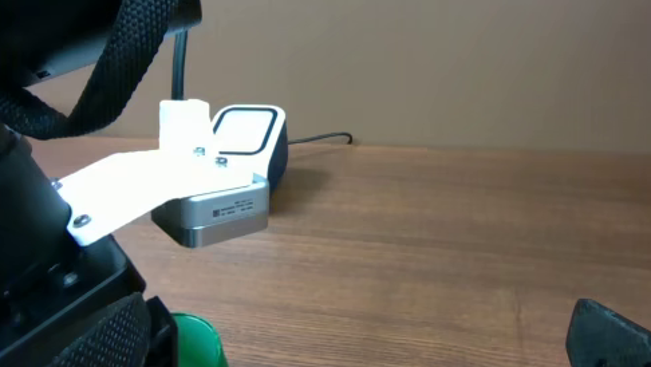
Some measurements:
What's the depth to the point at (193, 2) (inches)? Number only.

5.4

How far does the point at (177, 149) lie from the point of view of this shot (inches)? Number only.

7.9

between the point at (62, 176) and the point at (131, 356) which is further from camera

point at (62, 176)

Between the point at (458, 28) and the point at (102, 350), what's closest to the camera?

point at (102, 350)

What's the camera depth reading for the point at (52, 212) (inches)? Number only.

5.9

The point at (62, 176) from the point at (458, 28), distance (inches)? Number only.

22.0

